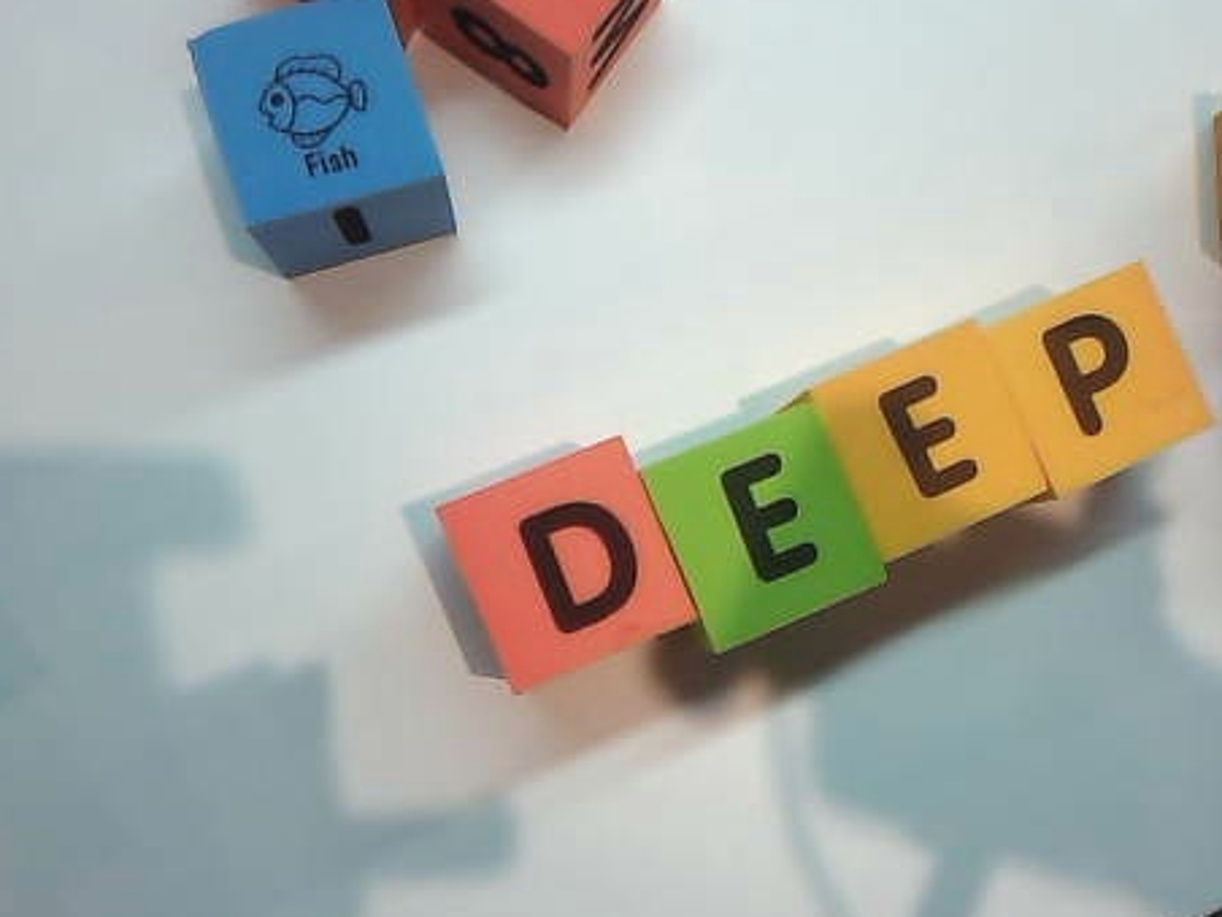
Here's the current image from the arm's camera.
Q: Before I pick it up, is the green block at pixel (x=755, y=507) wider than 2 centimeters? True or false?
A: True
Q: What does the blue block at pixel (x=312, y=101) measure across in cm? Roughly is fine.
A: 5 centimeters
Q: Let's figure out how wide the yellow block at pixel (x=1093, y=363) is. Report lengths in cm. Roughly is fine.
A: 5 centimeters
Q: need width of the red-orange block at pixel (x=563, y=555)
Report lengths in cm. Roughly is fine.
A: 5 centimeters
